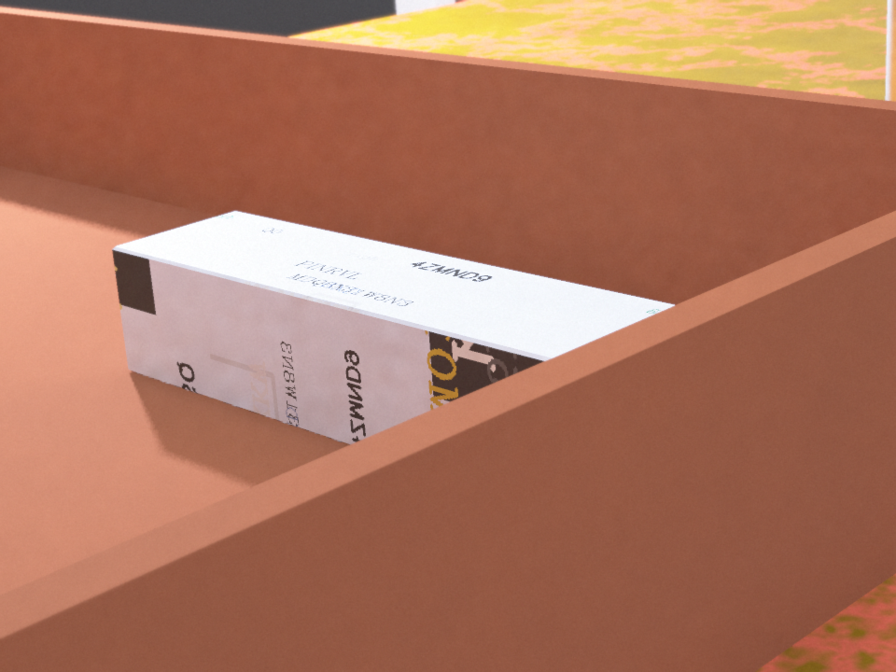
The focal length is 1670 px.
how much behind the spot at pixel 315,350 is the spot at pixel 442,249
14.4 centimetres, approximately.

Quick one: depth of the spot at pixel 587,159?
I'd estimate 51.3 centimetres.

Measure how far the spot at pixel 623,125 and the spot at pixel 587,159 are from each other.
Roughly 1.9 centimetres in a straight line.

Taking the spot at pixel 643,385 as the closer one, how much farther is the spot at pixel 353,407?
The spot at pixel 353,407 is 14.7 centimetres farther back.

How far away does the spot at pixel 342,52 sit from the point where this was shot?
I'd say 58.0 centimetres.

How far away does the spot at pixel 623,125 sit from the point where this was shot?
Depth: 49.9 centimetres.

